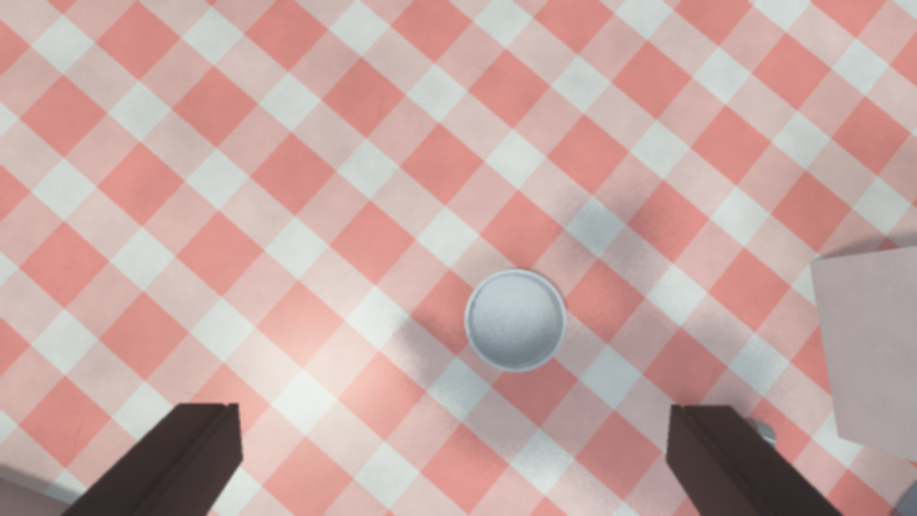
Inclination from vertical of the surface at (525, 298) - 90 degrees
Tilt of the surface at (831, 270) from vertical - 0 degrees
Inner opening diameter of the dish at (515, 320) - 48 millimetres
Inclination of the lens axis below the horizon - 84 degrees
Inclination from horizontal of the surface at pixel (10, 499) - 90 degrees
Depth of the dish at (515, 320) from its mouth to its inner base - 13 millimetres
